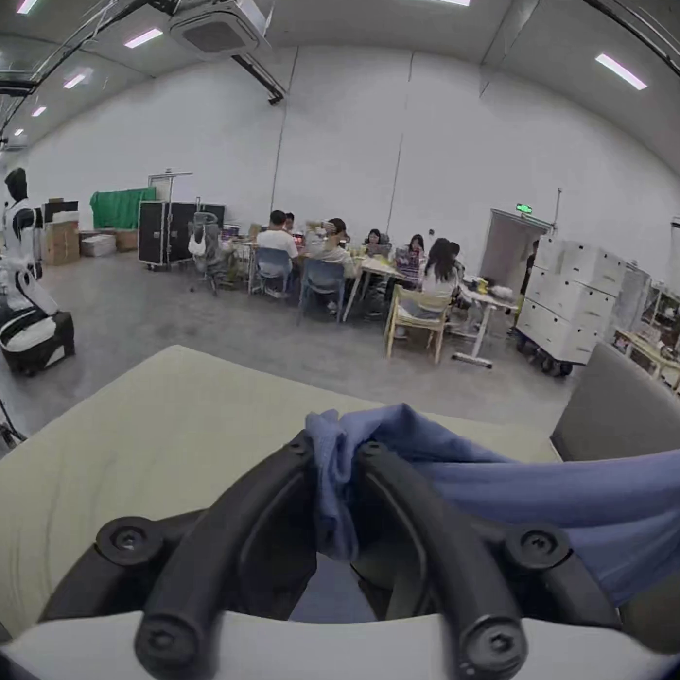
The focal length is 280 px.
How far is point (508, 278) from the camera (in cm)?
573.0
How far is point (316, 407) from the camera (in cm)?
107.7
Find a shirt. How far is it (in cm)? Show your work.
Position in the image: (274, 238)
Endpoints: (258, 233), (296, 247)
Apparent size = sqrt((296 - 258)**2 + (247 - 233)**2) = 40 px
Actual size ~ 48.8 cm
Depth = focal length * actual size / apparent size = 280 * 48.8 / 40 = 341.6 cm
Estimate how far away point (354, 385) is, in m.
2.188
